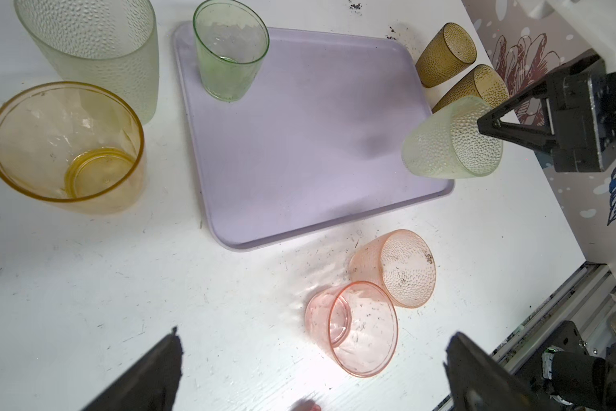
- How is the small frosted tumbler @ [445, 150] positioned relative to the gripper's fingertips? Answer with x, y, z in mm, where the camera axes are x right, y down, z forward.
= 125, -86, 163
